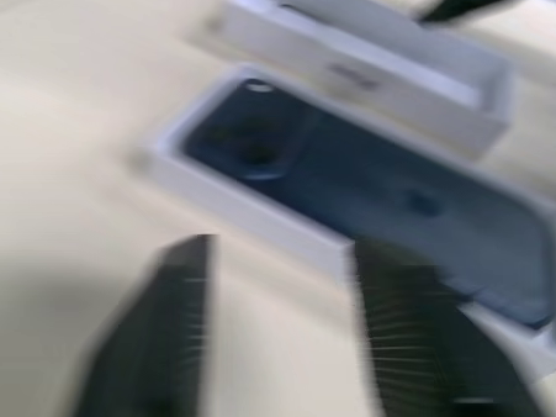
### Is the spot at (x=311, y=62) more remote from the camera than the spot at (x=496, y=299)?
Yep.

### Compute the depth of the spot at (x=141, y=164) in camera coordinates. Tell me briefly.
Around 199 mm.

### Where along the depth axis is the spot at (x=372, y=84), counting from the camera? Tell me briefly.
About 292 mm.

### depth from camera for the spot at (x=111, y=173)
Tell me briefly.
That's 191 mm.

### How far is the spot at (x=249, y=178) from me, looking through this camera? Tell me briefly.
Roughly 187 mm.

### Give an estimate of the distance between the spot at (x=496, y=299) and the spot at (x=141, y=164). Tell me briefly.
That's roughly 146 mm.

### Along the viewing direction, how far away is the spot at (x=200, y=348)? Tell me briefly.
That's 72 mm.

